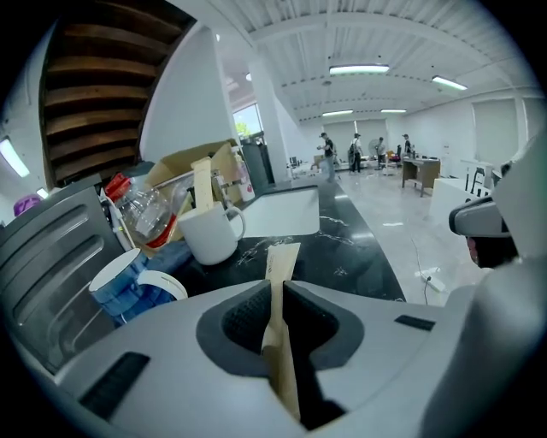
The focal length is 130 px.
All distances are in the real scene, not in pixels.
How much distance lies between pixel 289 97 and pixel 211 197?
14.972ft

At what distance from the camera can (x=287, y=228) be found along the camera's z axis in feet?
0.891

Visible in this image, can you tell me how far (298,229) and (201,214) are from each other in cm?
17.8

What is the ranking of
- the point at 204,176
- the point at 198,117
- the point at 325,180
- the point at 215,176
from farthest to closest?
1. the point at 198,117
2. the point at 325,180
3. the point at 215,176
4. the point at 204,176

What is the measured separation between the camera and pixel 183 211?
0.370m

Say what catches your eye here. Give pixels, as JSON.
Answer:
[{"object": "toothbrush", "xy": [281, 264]}]

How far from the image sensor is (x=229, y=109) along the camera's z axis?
2.968ft

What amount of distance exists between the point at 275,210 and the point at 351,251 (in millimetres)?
278

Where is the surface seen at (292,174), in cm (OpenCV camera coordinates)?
(20.6, -51.4, 152.3)

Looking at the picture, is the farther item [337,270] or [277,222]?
[277,222]

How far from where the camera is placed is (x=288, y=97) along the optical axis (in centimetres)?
296.8

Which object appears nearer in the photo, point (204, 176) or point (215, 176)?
point (204, 176)

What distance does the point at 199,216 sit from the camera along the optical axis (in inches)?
6.93

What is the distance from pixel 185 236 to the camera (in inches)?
7.14

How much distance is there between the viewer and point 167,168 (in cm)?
67.7

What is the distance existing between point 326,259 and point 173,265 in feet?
0.907

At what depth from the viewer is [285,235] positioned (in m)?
0.244

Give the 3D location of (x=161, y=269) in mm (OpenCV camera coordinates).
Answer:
(-224, 104, 193)
